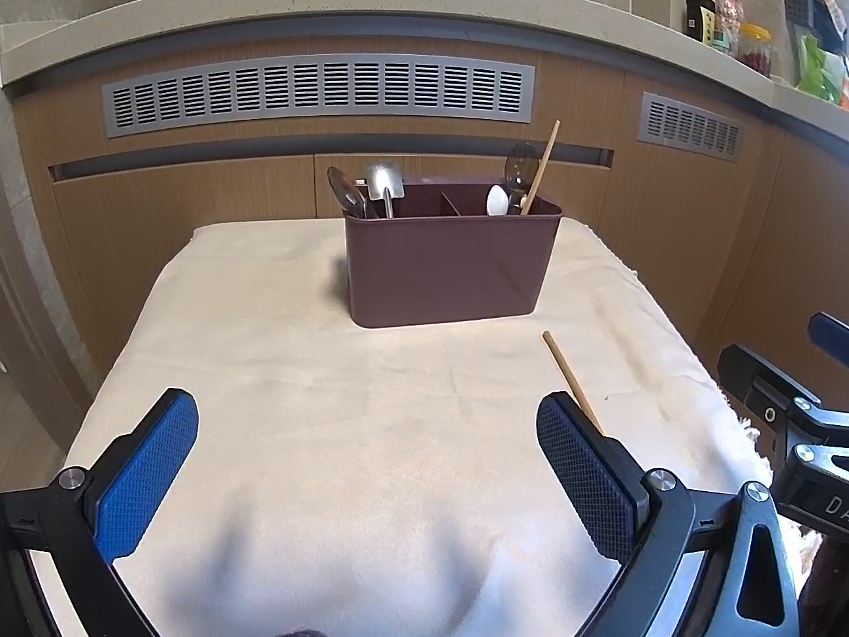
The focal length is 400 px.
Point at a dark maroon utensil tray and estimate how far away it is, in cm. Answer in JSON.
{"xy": [442, 262], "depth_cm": 32.0}
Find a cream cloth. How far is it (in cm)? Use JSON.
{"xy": [365, 489], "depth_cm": 21.8}
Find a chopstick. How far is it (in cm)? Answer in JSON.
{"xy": [547, 336], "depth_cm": 33.1}
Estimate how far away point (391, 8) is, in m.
0.39
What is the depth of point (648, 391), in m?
0.26
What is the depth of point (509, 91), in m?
0.47
